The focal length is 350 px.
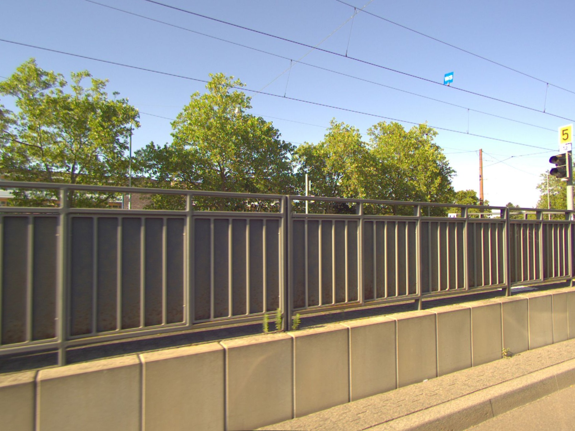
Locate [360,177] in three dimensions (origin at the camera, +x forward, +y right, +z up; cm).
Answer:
(3449, 696, 348)

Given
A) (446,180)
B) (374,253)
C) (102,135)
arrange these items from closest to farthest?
1. (374,253)
2. (102,135)
3. (446,180)

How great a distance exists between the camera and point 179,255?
2213 millimetres

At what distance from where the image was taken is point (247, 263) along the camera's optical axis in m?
2.52

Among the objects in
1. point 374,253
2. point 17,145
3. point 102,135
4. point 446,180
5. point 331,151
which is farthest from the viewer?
point 446,180

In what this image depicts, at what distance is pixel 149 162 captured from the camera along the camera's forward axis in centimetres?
2583

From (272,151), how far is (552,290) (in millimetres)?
27089

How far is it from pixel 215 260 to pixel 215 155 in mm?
24178

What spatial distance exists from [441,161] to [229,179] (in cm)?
2498

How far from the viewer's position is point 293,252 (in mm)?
2648

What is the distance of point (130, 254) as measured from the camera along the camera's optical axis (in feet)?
6.72

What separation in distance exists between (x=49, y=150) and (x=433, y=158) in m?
35.8

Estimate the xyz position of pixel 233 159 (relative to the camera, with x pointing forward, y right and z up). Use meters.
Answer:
(28.54, -4.39, 4.38)

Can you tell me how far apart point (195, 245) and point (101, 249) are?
554mm

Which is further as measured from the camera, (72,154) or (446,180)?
(446,180)

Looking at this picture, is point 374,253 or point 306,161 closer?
point 374,253

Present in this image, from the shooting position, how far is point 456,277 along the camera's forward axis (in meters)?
3.64

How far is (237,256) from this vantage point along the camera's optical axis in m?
2.40

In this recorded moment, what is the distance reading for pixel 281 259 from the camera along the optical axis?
2582mm

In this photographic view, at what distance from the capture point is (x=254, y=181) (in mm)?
36942

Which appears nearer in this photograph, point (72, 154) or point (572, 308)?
point (572, 308)

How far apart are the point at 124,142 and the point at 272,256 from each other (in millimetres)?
26829

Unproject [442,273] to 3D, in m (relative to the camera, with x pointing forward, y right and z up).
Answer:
(3.54, 1.52, -0.55)
